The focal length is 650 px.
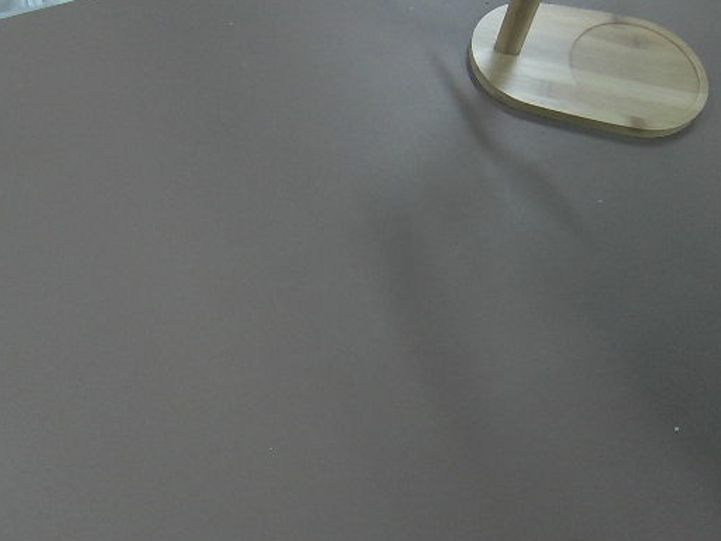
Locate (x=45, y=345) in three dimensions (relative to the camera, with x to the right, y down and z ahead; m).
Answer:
(-0.219, 0.052, 0.450)

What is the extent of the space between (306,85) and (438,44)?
0.435 ft

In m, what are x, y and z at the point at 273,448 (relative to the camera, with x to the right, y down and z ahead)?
(-0.057, 0.118, 0.431)

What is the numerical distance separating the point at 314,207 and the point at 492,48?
23.1cm

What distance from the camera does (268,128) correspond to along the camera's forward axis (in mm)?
550

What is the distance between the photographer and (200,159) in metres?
0.531

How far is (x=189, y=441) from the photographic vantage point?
429 mm

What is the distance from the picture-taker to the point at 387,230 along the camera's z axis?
51.5 cm

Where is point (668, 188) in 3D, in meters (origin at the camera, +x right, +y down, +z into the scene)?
(0.258, -0.069, 0.557)

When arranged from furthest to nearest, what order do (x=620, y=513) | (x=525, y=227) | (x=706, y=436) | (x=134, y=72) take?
(x=134, y=72), (x=525, y=227), (x=706, y=436), (x=620, y=513)

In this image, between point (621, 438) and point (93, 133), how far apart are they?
1.530 ft

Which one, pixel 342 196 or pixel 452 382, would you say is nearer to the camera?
pixel 452 382

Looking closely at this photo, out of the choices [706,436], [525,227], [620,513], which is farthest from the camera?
[525,227]

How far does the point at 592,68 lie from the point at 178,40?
0.374 meters

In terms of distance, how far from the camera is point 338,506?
0.418m

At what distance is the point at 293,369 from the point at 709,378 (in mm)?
302

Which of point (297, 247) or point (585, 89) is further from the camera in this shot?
point (585, 89)

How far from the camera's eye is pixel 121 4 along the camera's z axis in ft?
1.971

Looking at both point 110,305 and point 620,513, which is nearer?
point 620,513

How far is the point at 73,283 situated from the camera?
47.2 cm

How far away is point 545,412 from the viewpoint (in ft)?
1.506

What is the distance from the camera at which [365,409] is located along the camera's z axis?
1.472ft

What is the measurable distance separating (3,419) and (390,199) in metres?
0.319
